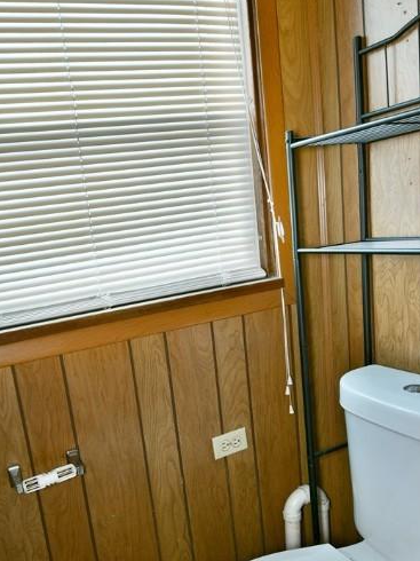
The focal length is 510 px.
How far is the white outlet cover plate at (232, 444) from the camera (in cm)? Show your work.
Edges: (212, 450), (247, 438)
Physical span: about 11.0 cm
Span in pixels = sqrt((247 - 212)^2 + (450 - 438)^2) = 37 px
Distance from the camera = focal length * physical span / span in pixels = 510 * 11.0 / 37 = 151.6 cm
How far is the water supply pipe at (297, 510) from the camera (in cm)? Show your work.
Edges: (299, 486), (299, 547)
Physical span: about 18.8 cm
Span in pixels = 547 - 486 = 61 px
Distance from the camera = focal length * physical span / span in pixels = 510 * 18.8 / 61 = 157.2 cm
